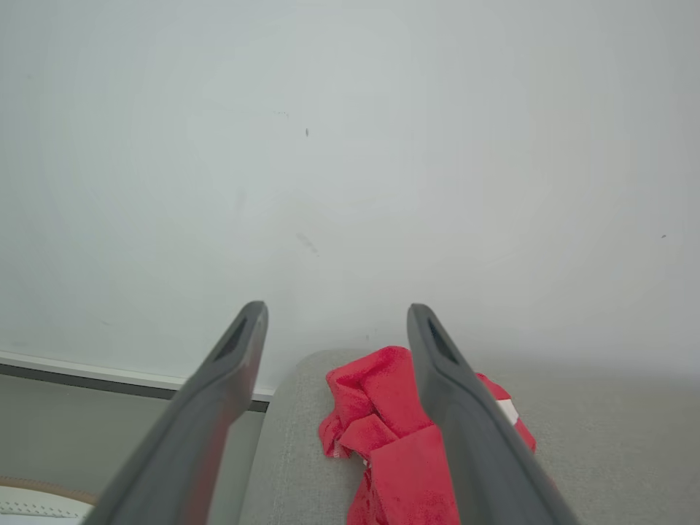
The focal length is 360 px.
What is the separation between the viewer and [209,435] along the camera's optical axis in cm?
6.6

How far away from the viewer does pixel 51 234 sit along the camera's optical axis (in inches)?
21.75

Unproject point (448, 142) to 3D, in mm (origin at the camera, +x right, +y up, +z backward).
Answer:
(125, 155, -473)

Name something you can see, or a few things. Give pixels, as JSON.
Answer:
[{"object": "clothing", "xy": [379, 415]}]

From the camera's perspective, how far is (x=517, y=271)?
56.5 cm

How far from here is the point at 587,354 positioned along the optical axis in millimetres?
646

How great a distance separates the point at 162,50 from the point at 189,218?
0.711 ft

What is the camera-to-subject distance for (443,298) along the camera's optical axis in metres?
0.597

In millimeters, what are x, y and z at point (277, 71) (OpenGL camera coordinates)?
(-89, 229, -439)

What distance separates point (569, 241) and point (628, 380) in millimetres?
366

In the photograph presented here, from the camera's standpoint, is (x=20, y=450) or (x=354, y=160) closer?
(x=354, y=160)

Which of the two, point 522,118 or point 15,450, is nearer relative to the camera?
point 522,118

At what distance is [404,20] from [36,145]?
0.519 metres

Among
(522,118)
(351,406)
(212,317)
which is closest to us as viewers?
(351,406)

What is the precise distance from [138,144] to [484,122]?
459 millimetres

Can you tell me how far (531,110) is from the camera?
0.448m

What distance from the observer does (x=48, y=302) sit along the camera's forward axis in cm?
62.3

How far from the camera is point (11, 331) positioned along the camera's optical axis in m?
0.662
